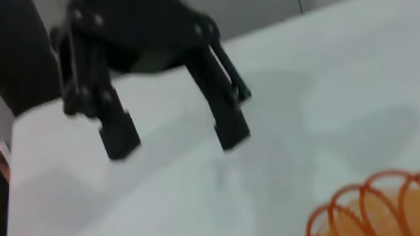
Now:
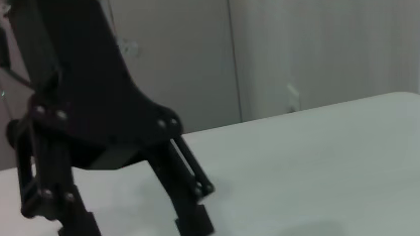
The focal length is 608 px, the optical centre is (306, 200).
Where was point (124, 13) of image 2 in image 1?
out of view
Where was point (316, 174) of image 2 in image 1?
[377, 54]
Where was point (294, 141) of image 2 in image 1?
[350, 27]
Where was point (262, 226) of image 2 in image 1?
[329, 110]
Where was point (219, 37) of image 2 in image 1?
out of view
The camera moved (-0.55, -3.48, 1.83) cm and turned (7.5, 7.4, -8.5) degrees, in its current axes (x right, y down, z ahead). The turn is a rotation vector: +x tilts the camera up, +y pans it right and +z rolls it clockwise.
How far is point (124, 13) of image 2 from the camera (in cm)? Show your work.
Match in image 1: out of view, so can't triangulate
Depth by eye ≈ 185.0 cm
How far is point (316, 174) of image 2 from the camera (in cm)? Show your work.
Match in image 1: (377, 54)
Lens distortion: small
Without the rotation = (377, 54) rotated by (-7.5, -7.4, 8.5) degrees = (312, 143)
Shift in y = 143 - 174 = -31 px
Pixels from centre = 143 - 200 = -57 px
Depth = (focal length × move down - pixels from centre × move ahead) / shift = (608 × (-3.48) - (-57) × 1.83) / (-31) = (-2115.84 - (-104.31)) / (-31) = -2011.53 / (-31) = 64.9 cm
